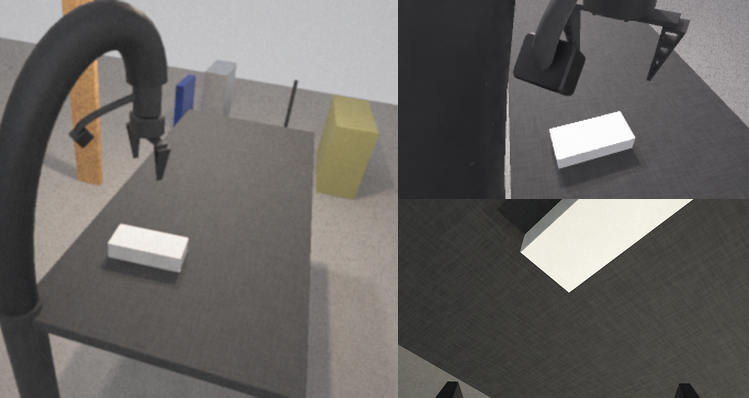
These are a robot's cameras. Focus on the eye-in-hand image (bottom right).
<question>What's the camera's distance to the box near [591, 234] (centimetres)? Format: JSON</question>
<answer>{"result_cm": 34.6}</answer>
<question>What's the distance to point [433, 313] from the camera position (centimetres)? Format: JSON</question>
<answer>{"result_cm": 48.2}</answer>
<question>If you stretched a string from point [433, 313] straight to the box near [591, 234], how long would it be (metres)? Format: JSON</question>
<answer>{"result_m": 0.289}</answer>
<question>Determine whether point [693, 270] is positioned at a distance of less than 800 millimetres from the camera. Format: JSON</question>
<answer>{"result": true}</answer>
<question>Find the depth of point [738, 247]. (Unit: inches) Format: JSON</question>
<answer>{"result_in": 16.0}</answer>
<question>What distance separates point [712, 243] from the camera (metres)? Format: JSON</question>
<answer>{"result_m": 0.403}</answer>
